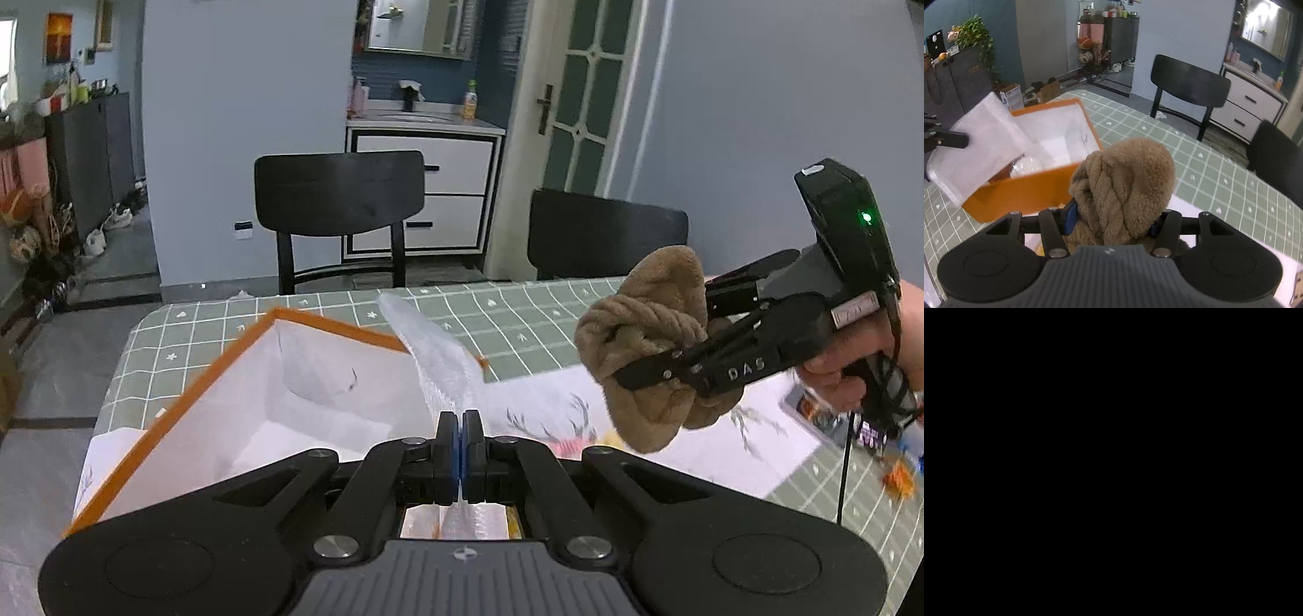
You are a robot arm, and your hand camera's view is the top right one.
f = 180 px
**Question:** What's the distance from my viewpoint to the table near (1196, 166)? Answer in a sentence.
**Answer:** The table near (1196, 166) is at a depth of 42.3 centimetres.

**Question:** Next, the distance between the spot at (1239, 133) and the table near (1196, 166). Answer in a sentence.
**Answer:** As the crow flies, the spot at (1239, 133) to the table near (1196, 166) is 163.4 centimetres.

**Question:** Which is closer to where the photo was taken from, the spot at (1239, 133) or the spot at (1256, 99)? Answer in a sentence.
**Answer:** Between the spot at (1239, 133) and the spot at (1256, 99), the one that comes first in depth is the spot at (1256, 99).

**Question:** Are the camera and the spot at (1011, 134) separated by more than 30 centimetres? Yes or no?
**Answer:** No.

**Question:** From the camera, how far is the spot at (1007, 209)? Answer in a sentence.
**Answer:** From the lens, the spot at (1007, 209) is about 27.8 centimetres away.

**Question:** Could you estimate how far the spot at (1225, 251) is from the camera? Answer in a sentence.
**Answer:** Seen from the camera, the spot at (1225, 251) lies at a depth of 4.9 centimetres.

